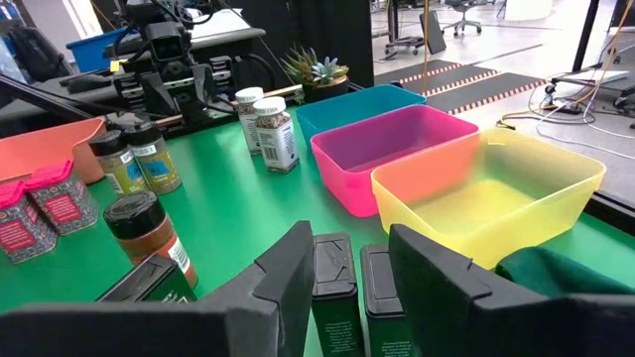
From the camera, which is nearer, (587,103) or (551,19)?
(587,103)

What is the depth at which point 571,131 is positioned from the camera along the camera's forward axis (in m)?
2.262

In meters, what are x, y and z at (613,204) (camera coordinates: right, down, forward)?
(0.286, 0.023, 0.313)

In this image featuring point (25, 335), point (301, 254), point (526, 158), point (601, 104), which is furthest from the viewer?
point (601, 104)

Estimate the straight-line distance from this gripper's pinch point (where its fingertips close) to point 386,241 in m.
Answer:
0.248

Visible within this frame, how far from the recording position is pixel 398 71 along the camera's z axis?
4.091m

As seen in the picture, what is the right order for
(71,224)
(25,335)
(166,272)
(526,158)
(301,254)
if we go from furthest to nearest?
(71,224)
(526,158)
(166,272)
(301,254)
(25,335)

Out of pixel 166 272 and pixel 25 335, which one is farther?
pixel 166 272

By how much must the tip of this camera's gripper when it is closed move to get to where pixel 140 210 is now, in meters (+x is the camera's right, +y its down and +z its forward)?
(-0.162, 0.006, 0.157)

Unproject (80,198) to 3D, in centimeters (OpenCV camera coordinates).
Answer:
(-33.2, 2.4, 43.9)

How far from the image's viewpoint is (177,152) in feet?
2.096

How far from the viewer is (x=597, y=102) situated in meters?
2.594

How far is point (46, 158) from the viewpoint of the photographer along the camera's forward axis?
2.035 ft

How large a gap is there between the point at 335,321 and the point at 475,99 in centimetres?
324.5

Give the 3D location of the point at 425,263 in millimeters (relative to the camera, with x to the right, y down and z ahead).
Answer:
(25, 20, 77)

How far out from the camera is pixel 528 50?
13.022ft

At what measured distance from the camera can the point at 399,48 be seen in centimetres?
508.4

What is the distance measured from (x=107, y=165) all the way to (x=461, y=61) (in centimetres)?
431.6

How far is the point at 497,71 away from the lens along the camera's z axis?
3566 mm

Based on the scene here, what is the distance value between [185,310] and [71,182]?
0.510 metres

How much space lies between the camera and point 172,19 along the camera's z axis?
0.531 metres

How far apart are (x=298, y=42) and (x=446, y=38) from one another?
387.8cm

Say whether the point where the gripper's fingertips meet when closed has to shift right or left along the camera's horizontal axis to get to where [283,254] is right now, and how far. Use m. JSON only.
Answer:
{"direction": "left", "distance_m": 0.020}

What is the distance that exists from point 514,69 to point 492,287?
162.27 inches

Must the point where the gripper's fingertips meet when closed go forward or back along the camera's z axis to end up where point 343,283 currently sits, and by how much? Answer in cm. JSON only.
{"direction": "forward", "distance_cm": 9.1}

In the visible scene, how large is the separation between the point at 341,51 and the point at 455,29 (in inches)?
151.74

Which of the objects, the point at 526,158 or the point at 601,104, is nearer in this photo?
the point at 526,158
